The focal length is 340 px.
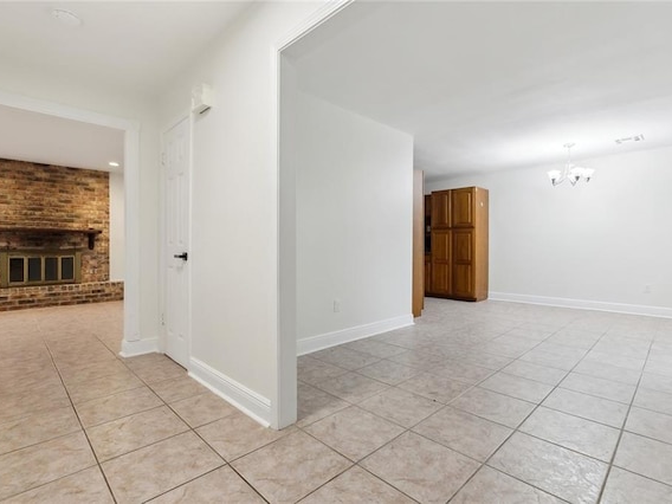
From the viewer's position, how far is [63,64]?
2.81 meters

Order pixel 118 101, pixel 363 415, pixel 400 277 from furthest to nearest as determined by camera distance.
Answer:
pixel 400 277 > pixel 118 101 > pixel 363 415

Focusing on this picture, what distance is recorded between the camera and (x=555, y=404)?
7.32 feet

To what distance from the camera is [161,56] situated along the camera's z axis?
2.70 m

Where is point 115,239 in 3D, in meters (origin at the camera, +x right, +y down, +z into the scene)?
(-4.35, -0.25, 6.79)

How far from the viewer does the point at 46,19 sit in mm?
2291

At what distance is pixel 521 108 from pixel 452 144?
143 centimetres

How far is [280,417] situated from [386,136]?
3451mm

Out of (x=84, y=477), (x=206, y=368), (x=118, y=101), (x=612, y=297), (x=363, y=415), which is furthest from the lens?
(x=612, y=297)

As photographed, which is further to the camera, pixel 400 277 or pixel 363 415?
pixel 400 277

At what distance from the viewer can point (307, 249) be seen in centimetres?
339

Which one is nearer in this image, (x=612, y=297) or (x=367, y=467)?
(x=367, y=467)

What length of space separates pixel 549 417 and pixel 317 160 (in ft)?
9.33

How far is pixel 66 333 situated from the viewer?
410 centimetres

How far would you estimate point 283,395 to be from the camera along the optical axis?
1934mm

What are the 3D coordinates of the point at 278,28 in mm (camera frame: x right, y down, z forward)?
(-320, -1254, 1911)

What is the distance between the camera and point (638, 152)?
522cm

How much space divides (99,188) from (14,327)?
3.09 meters

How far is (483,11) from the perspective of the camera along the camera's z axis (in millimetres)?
2117

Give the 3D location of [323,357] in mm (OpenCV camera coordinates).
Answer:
(-114, 1004, 3212)

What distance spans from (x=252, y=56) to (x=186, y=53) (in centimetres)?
90

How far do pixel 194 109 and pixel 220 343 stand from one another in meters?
1.79
